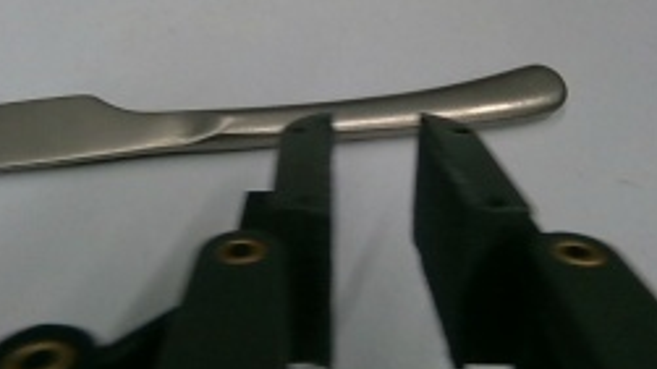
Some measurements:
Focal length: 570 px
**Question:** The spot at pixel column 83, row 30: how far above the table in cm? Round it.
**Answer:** ~0 cm.

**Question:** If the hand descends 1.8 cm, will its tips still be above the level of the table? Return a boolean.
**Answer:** True.

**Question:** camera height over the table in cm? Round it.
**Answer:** ~13 cm.

